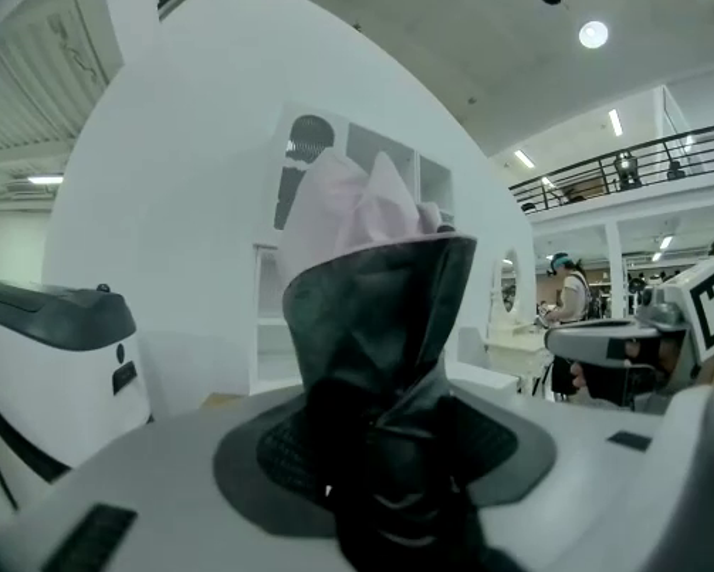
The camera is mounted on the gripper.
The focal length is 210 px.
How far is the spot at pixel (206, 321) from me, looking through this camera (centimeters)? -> roughly 63.1cm
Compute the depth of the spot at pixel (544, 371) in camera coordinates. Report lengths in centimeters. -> roughly 123.4cm
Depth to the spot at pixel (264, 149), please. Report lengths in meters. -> roughly 0.738m
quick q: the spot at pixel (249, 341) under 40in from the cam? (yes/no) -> yes
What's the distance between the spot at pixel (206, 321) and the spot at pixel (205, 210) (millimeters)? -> roughly 366mm
